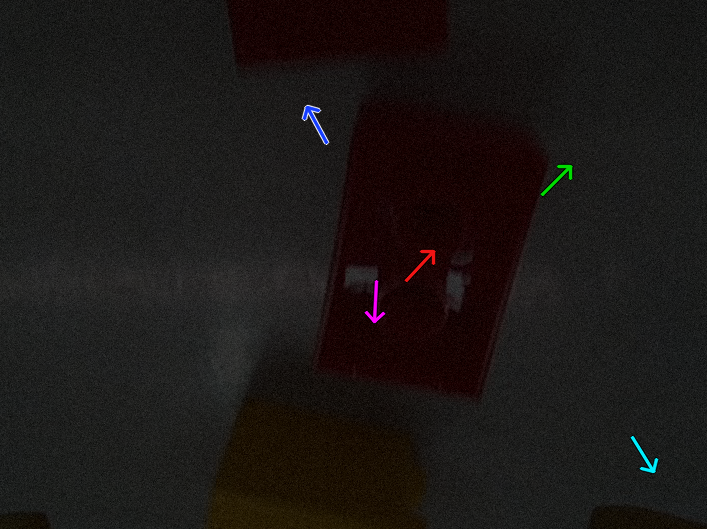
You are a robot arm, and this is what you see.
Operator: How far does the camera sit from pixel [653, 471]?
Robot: 180mm.
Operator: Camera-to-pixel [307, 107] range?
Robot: 151mm.
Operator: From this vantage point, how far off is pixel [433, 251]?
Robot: 138mm.
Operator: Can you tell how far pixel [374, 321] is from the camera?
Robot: 145mm.
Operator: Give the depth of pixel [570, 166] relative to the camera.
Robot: 153mm.
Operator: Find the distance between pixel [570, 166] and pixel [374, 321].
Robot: 48mm.
